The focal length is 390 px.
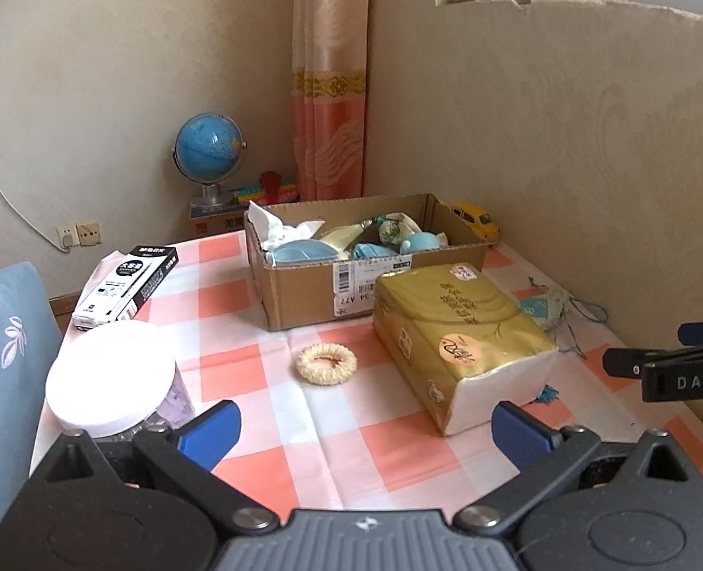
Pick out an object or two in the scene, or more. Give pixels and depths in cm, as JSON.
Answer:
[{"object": "cream scrunchie", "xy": [327, 362], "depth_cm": 31.8}, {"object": "blue-and-cream knitted pouch", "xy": [547, 309], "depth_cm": 34.8}, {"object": "white-lidded jar", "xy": [112, 374], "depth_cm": 20.8}, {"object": "gold tissue pack", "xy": [454, 328], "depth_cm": 26.6}, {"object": "globe", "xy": [208, 146], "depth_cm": 98.6}, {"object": "cardboard box", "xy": [319, 291], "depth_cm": 33.9}]

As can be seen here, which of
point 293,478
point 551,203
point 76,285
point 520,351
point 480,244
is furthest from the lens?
point 76,285

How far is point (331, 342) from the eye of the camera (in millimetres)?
341

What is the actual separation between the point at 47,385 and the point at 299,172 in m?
0.936

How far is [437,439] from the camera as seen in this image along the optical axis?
0.837ft

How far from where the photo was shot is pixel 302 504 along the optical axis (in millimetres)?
211

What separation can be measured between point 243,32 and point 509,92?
0.958m

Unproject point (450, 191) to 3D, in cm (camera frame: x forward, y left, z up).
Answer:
(64.8, -17.2, 16.6)

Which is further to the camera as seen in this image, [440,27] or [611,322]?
[440,27]

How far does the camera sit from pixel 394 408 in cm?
27.9

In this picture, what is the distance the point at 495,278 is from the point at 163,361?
0.370 meters

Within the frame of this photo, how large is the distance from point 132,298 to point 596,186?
0.524m

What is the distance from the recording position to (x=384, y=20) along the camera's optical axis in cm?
72.9

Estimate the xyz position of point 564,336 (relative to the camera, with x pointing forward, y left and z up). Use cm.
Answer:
(35.0, -21.7, -5.0)

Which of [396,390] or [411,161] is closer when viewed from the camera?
[396,390]

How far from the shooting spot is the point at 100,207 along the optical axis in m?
1.113

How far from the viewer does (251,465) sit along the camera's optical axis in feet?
0.769

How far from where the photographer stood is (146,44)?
91.0 centimetres
